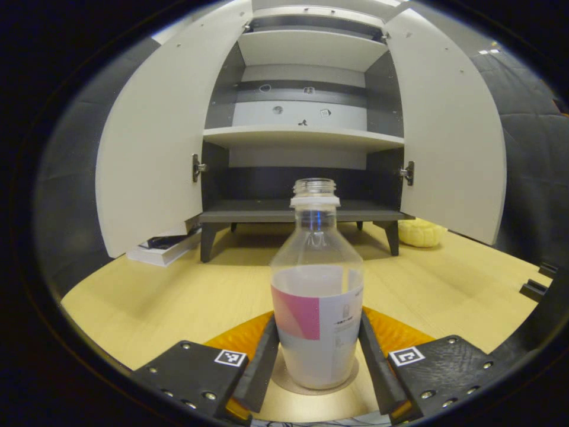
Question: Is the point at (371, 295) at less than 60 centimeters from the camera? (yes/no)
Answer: yes

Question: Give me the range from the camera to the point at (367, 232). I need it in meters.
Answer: 0.634

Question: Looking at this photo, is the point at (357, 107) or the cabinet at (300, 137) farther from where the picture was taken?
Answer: point at (357, 107)

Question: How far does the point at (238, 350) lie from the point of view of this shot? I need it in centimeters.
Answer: 8.3

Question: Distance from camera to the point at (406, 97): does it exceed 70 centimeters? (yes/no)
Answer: no

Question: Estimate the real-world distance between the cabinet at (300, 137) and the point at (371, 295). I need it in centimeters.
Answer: 40.9

